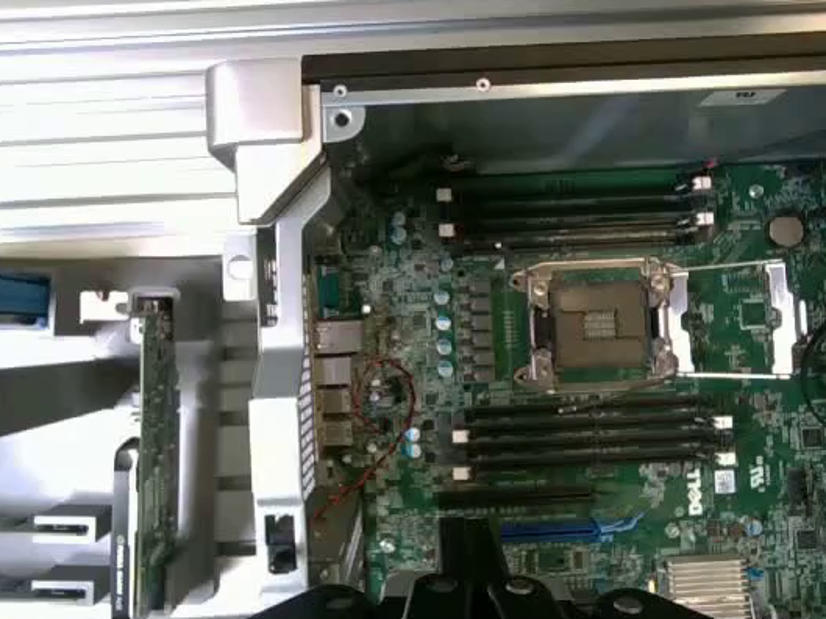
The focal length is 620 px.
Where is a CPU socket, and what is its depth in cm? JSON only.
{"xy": [598, 324], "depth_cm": 36.2}
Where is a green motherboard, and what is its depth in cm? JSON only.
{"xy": [512, 299], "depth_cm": 36.5}
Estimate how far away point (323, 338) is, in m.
0.33
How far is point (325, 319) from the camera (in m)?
0.35
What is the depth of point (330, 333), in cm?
33.4
